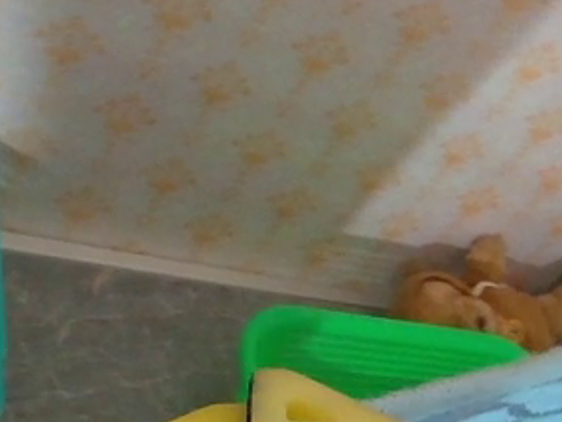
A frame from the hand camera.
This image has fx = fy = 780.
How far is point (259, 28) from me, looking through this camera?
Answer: It's about 663 millimetres away.
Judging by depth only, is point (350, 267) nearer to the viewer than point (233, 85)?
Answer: no
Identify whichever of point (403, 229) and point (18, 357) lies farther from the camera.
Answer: It would be point (403, 229).
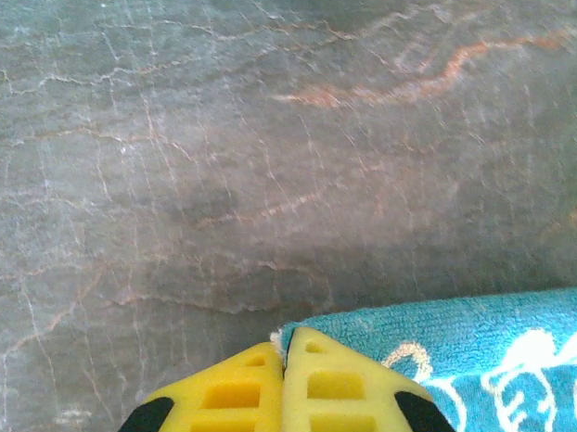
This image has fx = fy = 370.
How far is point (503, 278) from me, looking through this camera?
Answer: It's about 202 millimetres away.
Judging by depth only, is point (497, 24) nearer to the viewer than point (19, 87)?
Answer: no
